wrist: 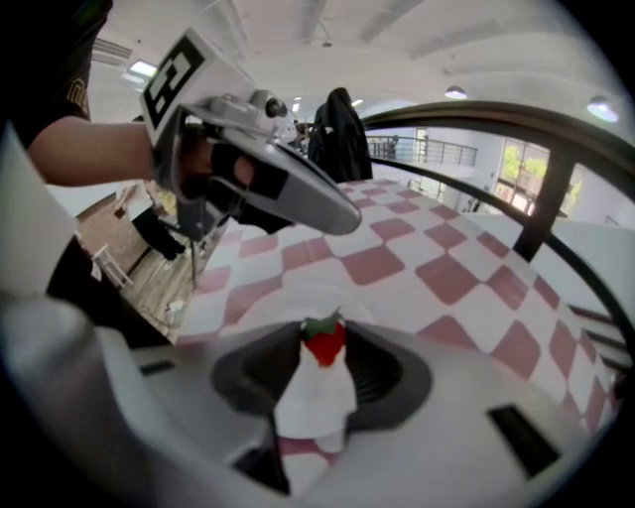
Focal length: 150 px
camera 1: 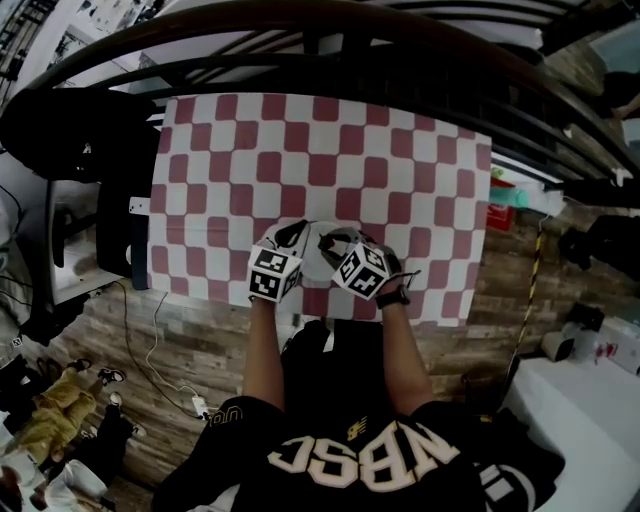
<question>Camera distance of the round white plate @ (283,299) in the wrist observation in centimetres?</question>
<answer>17.9</answer>
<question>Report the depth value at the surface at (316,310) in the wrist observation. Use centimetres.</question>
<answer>16.6</answer>
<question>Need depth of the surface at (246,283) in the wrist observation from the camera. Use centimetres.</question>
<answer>22.0</answer>
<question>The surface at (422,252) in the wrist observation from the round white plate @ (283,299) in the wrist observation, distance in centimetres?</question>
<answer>22.6</answer>
